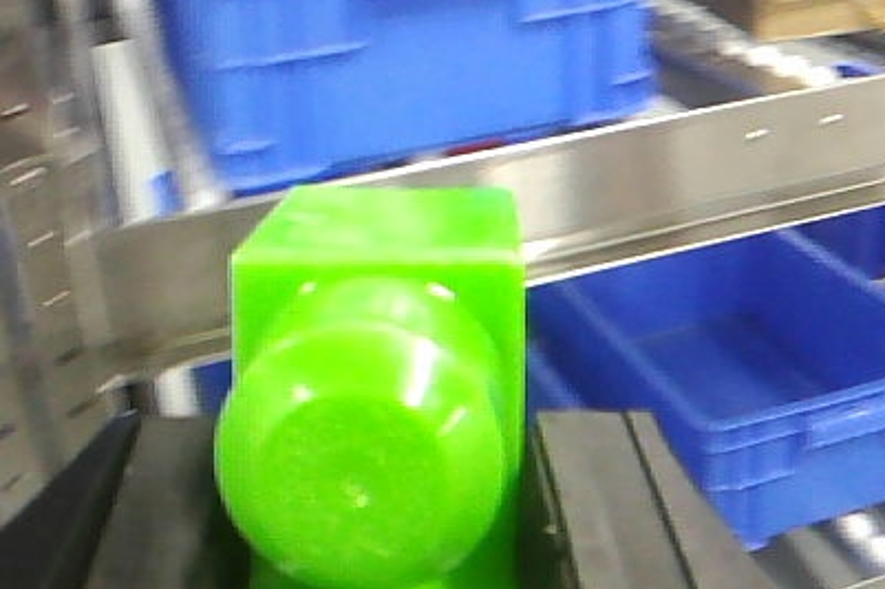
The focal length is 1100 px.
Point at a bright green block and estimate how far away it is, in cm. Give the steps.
Location: (376, 411)
Opposite edges: (216, 469), (517, 474)
Size in the image = √((517 - 216)² + (474 - 469)²) = 301 px
Actual size ≈ 2.7 cm
Distance from the camera = focal length · actual size / size in the image = 1100 · 2.7 / 301 = 9.9 cm
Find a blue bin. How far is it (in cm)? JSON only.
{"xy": [841, 422], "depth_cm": 105.3}
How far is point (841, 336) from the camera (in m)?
1.174
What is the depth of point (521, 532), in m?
0.101
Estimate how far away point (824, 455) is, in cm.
106.8
